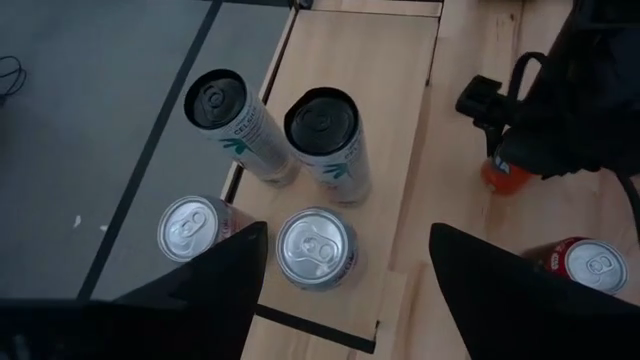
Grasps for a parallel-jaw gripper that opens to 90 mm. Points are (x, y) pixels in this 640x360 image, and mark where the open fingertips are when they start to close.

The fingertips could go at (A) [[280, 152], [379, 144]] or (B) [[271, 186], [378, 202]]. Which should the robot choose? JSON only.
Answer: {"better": "A", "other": "misses"}

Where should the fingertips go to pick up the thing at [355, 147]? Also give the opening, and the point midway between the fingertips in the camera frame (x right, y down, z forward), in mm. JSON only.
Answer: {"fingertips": [[282, 157], [374, 120]], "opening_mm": 77, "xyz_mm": [4, -34, 255]}

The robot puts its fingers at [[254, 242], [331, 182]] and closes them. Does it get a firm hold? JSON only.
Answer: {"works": false, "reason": "slips"}

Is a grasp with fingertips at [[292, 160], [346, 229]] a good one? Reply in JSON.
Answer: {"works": false, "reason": "finger_hits_object"}

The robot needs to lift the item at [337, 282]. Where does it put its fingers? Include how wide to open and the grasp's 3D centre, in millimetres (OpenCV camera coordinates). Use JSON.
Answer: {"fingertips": [[280, 282], [361, 218]], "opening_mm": 83, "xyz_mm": [-1, 55, 263]}

